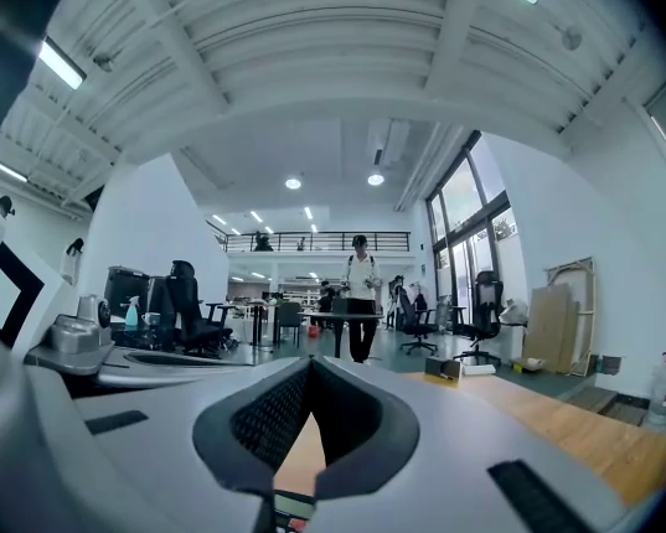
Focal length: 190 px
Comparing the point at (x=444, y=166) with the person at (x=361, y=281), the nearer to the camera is the person at (x=361, y=281).
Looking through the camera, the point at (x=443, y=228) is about 5.2 metres away.
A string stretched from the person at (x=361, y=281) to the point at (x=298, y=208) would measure 5.4 metres.
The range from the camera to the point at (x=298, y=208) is 6.8 metres.
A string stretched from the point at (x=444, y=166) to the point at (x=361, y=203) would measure 3.2 metres.
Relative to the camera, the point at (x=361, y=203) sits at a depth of 7.0 metres.
